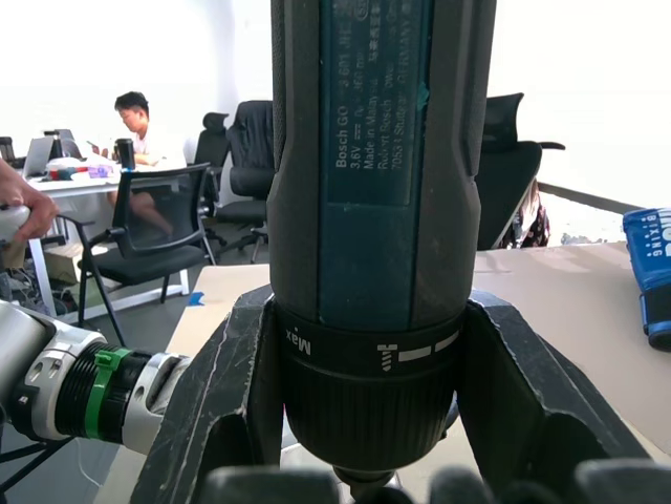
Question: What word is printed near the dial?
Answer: The word "Max" is printed upside down in white.

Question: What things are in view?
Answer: Electric screwdriver, gripper, robot arm, chairs, desk, laptop, people

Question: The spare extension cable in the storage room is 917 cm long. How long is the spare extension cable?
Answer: 917 cm

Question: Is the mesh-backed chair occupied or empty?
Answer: Empty

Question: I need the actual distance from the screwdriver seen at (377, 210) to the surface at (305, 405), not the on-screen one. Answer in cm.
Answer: 4.1 centimeters

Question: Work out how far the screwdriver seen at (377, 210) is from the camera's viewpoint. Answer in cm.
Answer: 6.2 centimeters

